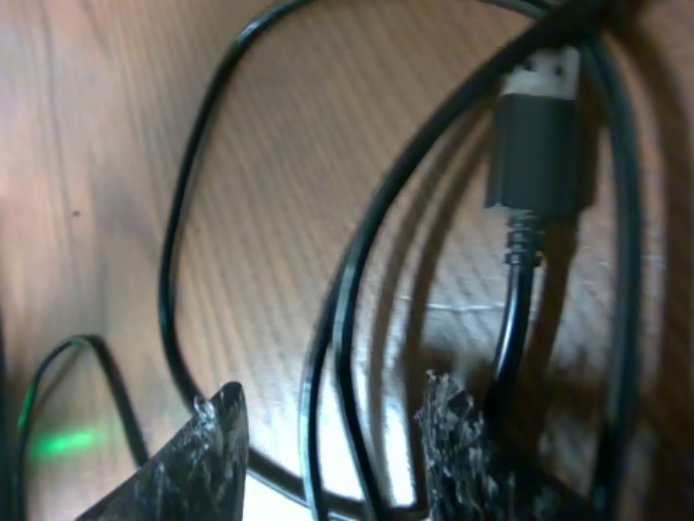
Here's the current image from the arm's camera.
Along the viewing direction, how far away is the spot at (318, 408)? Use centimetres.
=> Around 12.6 centimetres.
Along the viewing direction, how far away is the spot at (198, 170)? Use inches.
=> The camera is 6.6 inches from the spot at (198, 170).
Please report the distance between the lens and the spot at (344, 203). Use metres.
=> The depth is 0.125 metres.
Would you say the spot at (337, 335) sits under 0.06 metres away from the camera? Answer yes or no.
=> no
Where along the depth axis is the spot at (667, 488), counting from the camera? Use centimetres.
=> Around 7.9 centimetres.
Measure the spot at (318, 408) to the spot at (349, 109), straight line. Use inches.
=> Just about 3.2 inches.
